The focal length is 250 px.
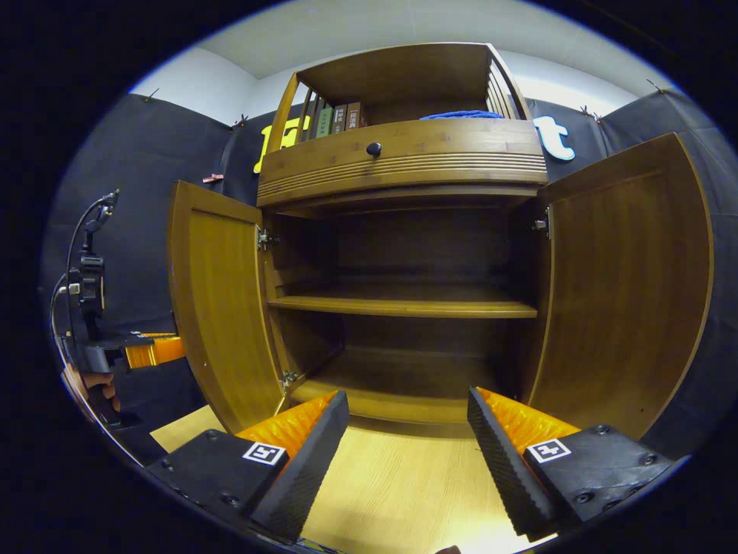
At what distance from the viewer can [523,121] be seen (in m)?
0.295

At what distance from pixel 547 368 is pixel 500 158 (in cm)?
40.8

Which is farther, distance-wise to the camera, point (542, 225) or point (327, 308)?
point (327, 308)

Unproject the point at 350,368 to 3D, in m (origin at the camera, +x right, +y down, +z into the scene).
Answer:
(-0.066, 0.335, 0.755)

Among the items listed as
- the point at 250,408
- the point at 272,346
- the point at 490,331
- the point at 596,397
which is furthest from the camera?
the point at 490,331

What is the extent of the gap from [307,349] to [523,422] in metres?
0.684

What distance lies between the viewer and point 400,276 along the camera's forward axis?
31.52 inches

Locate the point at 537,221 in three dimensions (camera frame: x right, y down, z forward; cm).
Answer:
(26.8, -10.6, 32.0)

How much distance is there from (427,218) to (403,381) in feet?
1.886

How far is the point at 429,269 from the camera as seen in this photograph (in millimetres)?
768

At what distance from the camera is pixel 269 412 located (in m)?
0.490

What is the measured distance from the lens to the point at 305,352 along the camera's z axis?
68.4cm

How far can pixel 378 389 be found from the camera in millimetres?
617

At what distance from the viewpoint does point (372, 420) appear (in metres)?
0.586

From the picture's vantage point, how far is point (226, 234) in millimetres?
419

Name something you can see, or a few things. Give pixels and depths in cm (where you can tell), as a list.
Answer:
- wooden shoe cabinet (403,165): 38.3 cm
- knobbed drawer (372,148): 38.2 cm
- wooden floor (403,476)

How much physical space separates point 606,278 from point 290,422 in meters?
0.311

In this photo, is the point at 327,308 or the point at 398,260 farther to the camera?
the point at 398,260
